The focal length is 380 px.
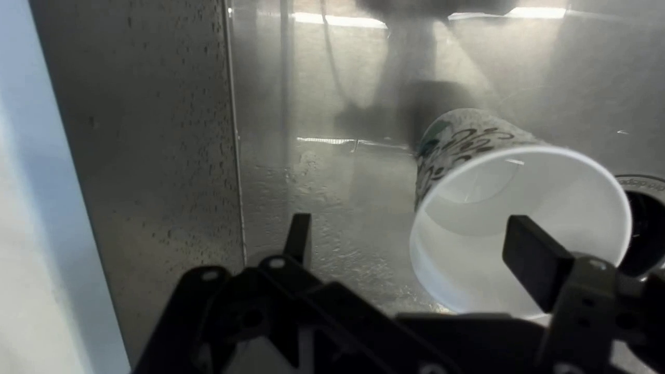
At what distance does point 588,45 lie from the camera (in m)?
0.230

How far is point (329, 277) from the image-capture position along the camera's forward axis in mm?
326

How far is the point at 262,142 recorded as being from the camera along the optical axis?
0.280 meters

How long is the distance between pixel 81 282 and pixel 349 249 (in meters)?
0.205

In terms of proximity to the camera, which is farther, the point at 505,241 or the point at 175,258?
the point at 175,258

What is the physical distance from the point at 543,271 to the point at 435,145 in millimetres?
101

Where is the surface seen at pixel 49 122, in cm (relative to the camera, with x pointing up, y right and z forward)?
(2.0, -8.7, 11.6)

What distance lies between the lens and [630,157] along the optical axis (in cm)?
25.7

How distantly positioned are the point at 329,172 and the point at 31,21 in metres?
0.198

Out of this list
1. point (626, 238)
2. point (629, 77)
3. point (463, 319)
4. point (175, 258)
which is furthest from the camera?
point (629, 77)

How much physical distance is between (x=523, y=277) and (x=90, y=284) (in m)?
0.162

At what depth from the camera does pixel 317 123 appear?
0.268 meters

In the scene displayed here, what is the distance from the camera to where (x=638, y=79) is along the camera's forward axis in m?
0.235

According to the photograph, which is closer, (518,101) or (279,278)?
(279,278)

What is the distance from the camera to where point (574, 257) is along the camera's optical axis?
0.125 meters

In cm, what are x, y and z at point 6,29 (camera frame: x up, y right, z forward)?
(4.2, -8.6, 10.0)

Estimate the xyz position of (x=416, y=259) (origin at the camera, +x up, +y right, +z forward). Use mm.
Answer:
(-32, 36, 171)

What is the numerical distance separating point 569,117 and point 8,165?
28.6 centimetres

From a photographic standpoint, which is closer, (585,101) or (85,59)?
(85,59)

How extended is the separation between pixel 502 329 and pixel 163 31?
0.179 metres

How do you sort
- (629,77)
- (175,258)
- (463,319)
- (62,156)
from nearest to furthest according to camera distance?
(463,319) < (62,156) < (175,258) < (629,77)

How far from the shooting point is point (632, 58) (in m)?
0.230

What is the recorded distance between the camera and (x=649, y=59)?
229 millimetres
